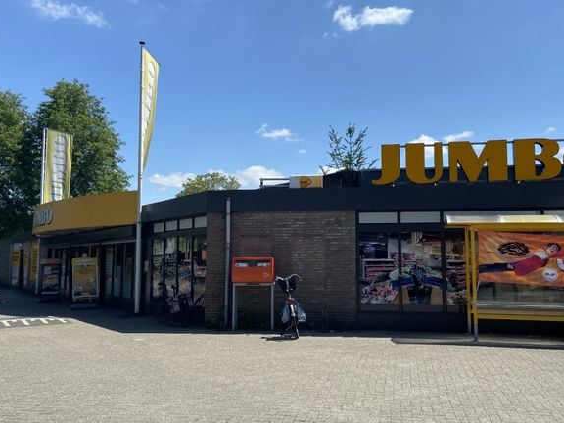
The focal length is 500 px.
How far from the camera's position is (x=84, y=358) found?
28.2ft

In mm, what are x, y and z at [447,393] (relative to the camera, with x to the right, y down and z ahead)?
(2075, 2270, 6155)

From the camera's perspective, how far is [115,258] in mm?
17937

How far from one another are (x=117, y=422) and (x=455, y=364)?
510 centimetres

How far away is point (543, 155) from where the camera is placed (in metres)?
11.3

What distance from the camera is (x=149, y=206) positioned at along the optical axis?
49.2 ft

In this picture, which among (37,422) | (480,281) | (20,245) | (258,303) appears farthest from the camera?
(20,245)

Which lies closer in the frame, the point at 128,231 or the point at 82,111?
the point at 128,231

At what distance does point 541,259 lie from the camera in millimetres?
9823

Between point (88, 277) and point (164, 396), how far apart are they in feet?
41.3

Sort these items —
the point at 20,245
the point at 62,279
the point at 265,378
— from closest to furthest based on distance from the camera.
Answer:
1. the point at 265,378
2. the point at 62,279
3. the point at 20,245

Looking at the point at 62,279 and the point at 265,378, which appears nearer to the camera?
the point at 265,378

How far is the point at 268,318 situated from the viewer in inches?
465

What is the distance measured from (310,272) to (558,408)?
22.0ft

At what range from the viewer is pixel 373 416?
530 centimetres

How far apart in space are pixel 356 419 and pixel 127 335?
7.30 meters

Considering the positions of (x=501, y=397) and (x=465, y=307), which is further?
(x=465, y=307)

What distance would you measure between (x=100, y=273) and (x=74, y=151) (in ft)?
65.3

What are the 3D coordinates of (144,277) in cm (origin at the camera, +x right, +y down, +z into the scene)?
(-421, 203, 1558)

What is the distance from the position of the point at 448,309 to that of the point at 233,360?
209 inches

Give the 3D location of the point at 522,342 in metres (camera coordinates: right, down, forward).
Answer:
(4.73, 2.57, 9.63)

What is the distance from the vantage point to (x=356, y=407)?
18.4 ft

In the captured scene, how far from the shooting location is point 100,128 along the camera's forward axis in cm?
3800
